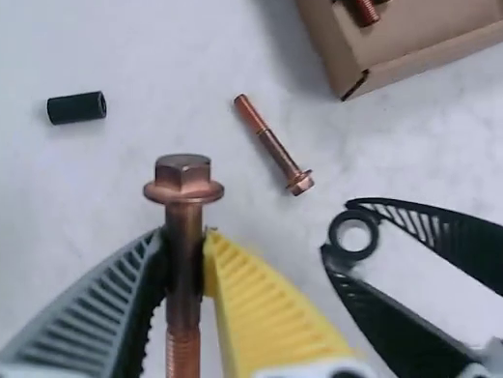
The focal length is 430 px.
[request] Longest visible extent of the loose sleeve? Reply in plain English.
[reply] Maybe 35mm.
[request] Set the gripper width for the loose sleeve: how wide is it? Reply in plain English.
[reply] I'd say 17mm.
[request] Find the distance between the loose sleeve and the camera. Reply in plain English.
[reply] Approximately 267mm.
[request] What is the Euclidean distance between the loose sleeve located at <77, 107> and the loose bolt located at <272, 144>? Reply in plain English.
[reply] That's roughly 122mm.
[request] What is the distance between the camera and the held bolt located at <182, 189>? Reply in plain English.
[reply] The held bolt located at <182, 189> sits about 109mm away.
